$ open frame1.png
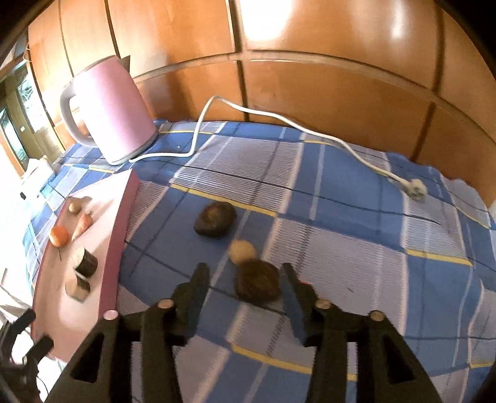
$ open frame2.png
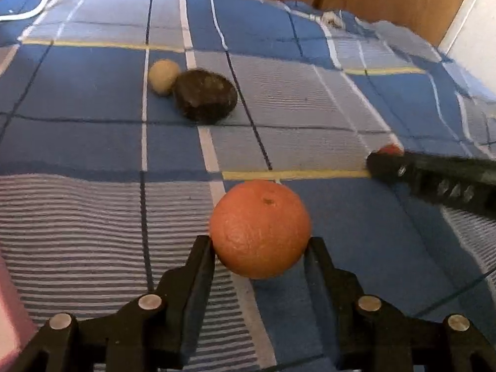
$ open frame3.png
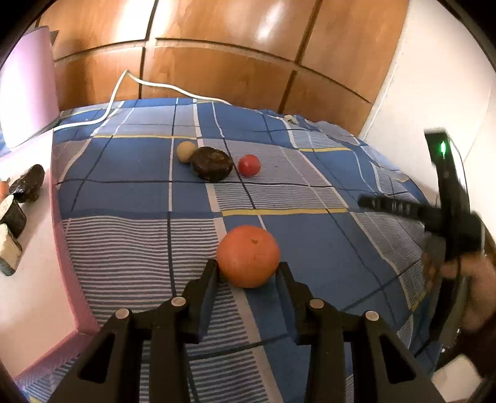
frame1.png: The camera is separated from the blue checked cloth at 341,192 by 9.2 inches.
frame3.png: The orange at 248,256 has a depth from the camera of 4.0 inches.
